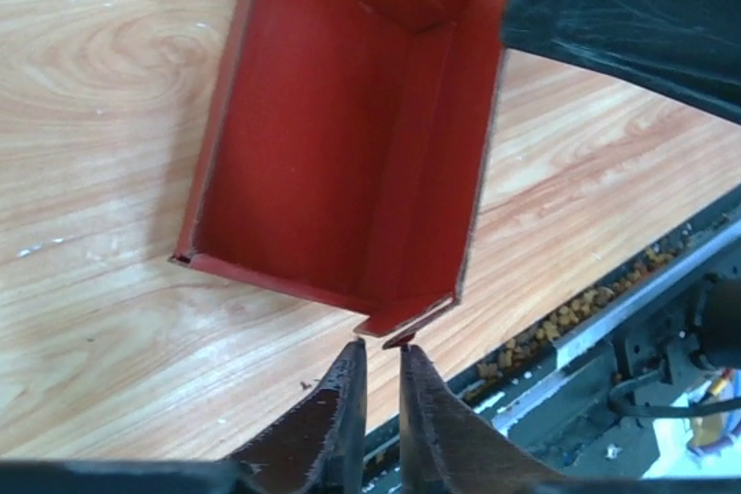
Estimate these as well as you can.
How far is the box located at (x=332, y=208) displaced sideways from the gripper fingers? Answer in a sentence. That's 2.2 cm to the left.
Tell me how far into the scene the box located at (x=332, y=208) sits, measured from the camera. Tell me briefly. Approximately 23.8 cm.
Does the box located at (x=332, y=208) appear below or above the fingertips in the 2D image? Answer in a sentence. In the 2D image, the box located at (x=332, y=208) is above the fingertips.
